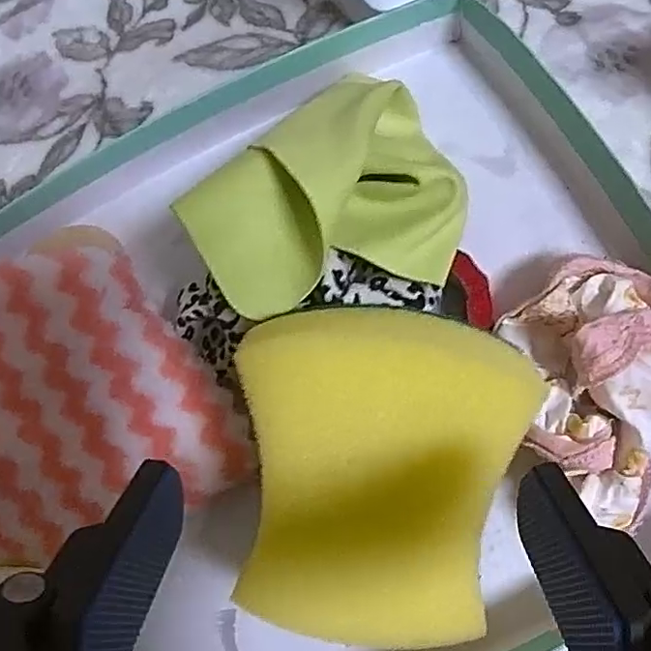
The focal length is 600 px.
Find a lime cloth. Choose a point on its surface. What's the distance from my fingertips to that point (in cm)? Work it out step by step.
Where the fingertips would meet: pixel (349, 474), depth ≈ 12.9 cm
Lime cloth: pixel (346, 172), depth ≈ 16.2 cm
Ahead = object depth - fingertip depth = 16.2 - 12.9 = 3.3 cm
Right of the fingertips ≈ 0.0 cm
Down from the fingertips ≈ -7.5 cm
Straight-line distance = √(ahead² + right² + down²) = √(3.3² + 0.0² + (-7.5)²) = 8.2 cm
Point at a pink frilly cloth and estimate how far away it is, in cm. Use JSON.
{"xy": [19, 387], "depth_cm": 16.7}
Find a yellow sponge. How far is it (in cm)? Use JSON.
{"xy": [390, 422], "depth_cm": 13.8}
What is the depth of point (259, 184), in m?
0.167
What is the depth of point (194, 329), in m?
0.200
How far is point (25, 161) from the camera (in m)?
0.268
